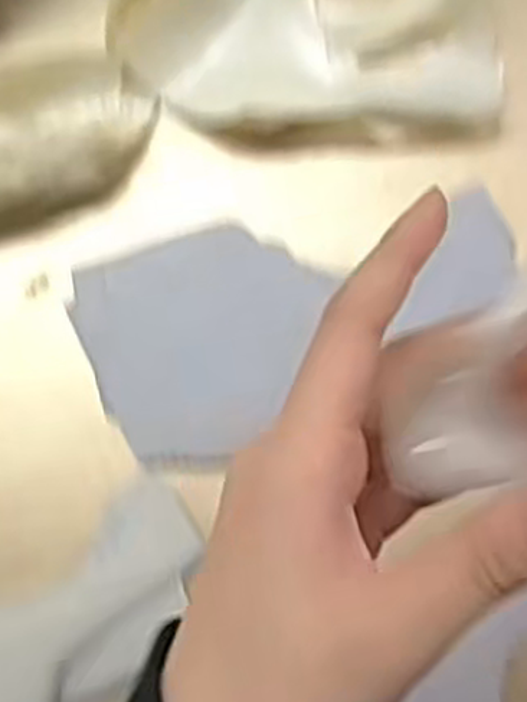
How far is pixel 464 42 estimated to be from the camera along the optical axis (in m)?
0.464

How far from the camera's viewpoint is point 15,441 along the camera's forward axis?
45.3 cm

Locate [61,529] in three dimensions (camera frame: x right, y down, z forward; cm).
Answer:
(-8.3, 7.3, 44.3)

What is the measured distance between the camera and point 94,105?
0.478 m

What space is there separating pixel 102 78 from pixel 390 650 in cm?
32.6

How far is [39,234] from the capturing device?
47.3 cm

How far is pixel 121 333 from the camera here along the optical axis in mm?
457

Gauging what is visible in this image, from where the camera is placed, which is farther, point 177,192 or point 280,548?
point 177,192

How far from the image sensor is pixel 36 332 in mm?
462

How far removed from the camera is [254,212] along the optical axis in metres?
0.467

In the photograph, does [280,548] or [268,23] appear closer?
[280,548]

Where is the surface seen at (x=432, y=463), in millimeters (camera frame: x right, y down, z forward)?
(41, 27, 257)

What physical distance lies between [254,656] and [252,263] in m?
0.249

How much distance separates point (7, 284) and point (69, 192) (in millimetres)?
50

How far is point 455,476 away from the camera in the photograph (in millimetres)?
257

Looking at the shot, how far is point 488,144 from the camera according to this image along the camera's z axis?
47.0 centimetres

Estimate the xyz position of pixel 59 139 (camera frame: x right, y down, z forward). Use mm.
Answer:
(-88, -91, 451)

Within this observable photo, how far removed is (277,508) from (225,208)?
0.248 meters

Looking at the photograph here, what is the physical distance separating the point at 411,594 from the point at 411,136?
290 millimetres

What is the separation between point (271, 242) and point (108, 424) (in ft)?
0.345
